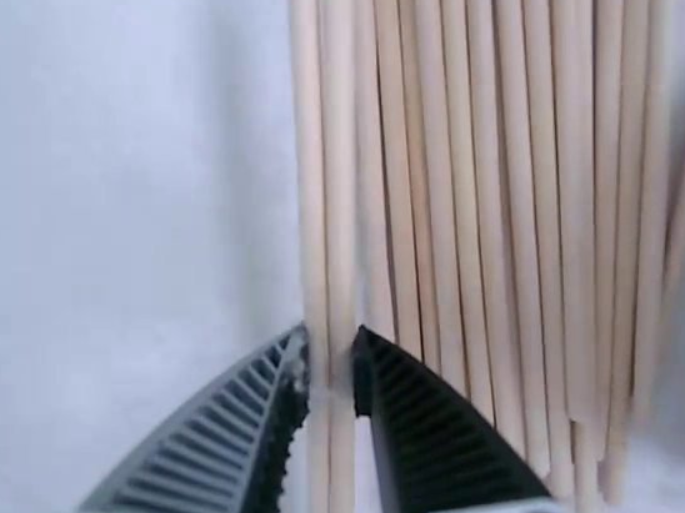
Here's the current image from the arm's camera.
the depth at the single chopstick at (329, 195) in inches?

4.9

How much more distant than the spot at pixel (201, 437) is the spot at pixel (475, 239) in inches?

1.9

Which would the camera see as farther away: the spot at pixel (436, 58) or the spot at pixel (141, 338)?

spot at pixel (141, 338)

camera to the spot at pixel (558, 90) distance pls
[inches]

5.3

